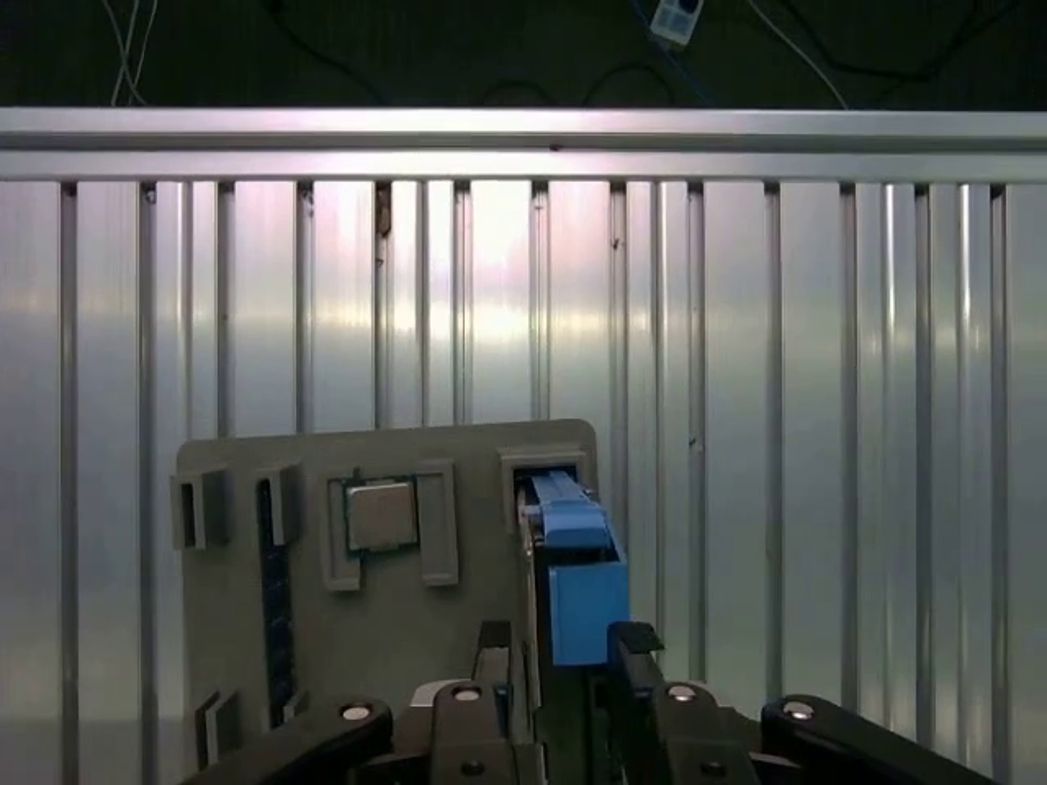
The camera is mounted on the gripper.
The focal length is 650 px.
<question>Looking at this photo, what's the depth of the disk located at (573, 548)? Roughly is fine. Don't use digits.</question>
<answer>one hundred seventy-two millimetres</answer>
<question>Ignore everything else; how wide is the chip located at (380, 515)? Roughly is fine. Don't use digits.</question>
<answer>thirty-three millimetres</answer>
